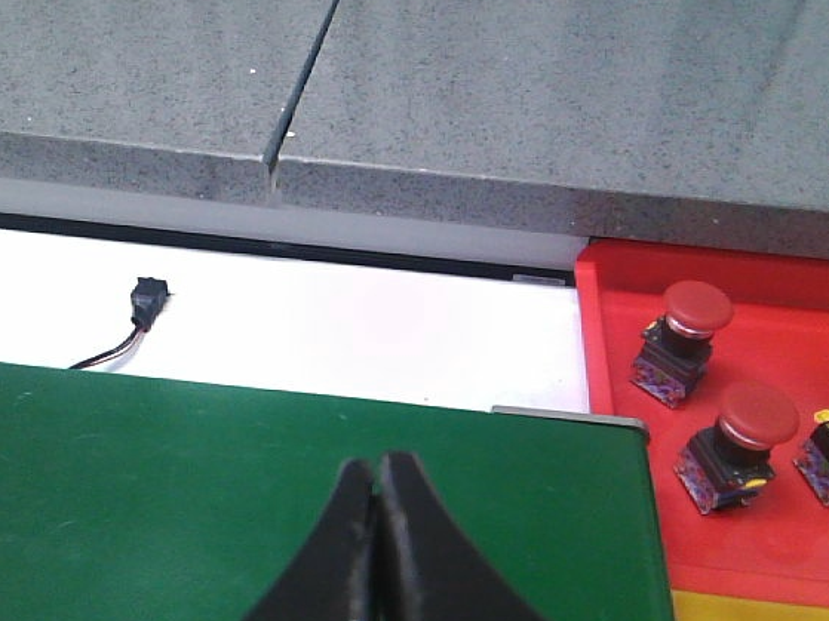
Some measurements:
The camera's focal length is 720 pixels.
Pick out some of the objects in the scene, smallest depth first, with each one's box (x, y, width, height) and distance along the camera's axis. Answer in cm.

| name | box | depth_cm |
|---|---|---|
| red push button | [719, 381, 80, 70] | 35.5 |
| red push button | [664, 280, 69, 58] | 40.4 |
| black cable connector | [70, 277, 101, 92] | 49.0 |

